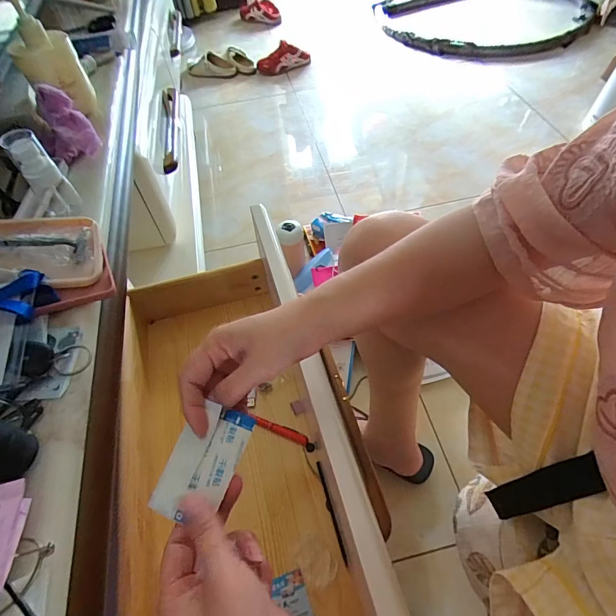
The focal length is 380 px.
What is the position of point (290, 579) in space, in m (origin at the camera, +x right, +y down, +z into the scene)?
(-0.021, 0.321, 0.446)

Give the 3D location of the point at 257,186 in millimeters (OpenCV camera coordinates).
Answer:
(-144, -349, 1087)

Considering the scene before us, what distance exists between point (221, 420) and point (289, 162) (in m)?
1.007

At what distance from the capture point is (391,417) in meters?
0.570

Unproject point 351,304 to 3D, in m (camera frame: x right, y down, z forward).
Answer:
(0.037, -0.003, 0.321)

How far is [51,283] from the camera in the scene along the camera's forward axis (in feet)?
1.147

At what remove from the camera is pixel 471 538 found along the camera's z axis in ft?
1.710

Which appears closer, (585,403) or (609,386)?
(609,386)

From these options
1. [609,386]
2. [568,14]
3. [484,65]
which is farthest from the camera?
[568,14]

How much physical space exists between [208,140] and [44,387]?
1131 millimetres

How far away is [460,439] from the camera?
74.9 cm

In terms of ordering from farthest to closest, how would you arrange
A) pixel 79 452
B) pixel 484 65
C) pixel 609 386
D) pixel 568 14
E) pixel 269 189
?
pixel 568 14
pixel 484 65
pixel 269 189
pixel 79 452
pixel 609 386

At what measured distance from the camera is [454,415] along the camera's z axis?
76.2cm

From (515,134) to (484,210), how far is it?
1238 mm

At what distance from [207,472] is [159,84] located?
3.480ft

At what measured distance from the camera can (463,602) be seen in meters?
0.588

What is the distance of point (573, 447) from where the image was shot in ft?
1.151

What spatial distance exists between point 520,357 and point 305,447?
30.4cm

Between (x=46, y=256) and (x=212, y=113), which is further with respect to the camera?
(x=212, y=113)

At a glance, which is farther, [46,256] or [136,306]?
[136,306]

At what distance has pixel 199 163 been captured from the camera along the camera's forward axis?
1.187 m

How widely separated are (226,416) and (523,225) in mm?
272

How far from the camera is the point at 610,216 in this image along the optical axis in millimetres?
240
